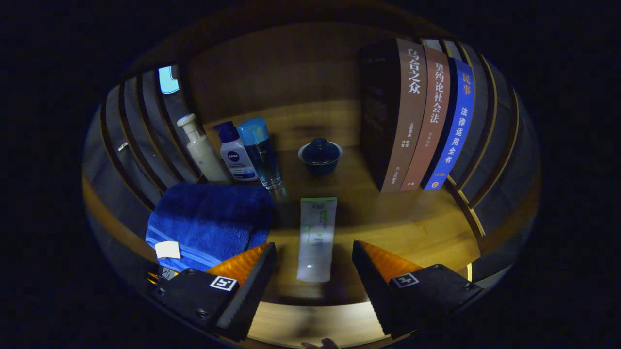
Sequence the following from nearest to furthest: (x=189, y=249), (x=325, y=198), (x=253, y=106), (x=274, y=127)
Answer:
(x=189, y=249), (x=325, y=198), (x=253, y=106), (x=274, y=127)

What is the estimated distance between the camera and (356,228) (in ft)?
0.663

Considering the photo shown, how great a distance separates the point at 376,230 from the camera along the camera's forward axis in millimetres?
195

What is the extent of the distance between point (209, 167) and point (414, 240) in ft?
1.160

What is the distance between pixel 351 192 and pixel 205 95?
395 mm

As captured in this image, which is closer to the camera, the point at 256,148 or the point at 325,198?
the point at 256,148

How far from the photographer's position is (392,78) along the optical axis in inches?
4.94

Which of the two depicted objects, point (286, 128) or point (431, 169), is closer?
point (431, 169)

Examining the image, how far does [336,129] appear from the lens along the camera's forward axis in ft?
1.090

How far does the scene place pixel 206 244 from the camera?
13.1 centimetres

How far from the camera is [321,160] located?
25.0 centimetres

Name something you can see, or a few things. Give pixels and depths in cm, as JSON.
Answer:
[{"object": "cream pump bottle", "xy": [201, 148], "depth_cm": 21.6}, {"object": "dark blue cap", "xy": [228, 133], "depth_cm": 22.4}, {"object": "wooden tabletop", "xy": [412, 222], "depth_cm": 19.2}, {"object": "small dark lidded bowl", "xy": [320, 155], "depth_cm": 25.5}, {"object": "light blue cap", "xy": [254, 133], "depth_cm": 19.4}, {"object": "folded blue towel", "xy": [208, 222], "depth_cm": 15.5}]

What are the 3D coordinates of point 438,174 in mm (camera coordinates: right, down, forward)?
(204, -13, 202)

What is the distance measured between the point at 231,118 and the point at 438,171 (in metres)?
0.428

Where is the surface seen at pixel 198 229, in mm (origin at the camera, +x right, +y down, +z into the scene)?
(-140, 68, 147)

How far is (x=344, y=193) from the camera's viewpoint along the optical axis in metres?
0.255

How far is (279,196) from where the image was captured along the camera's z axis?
0.265m

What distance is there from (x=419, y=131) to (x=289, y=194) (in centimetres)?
22.5
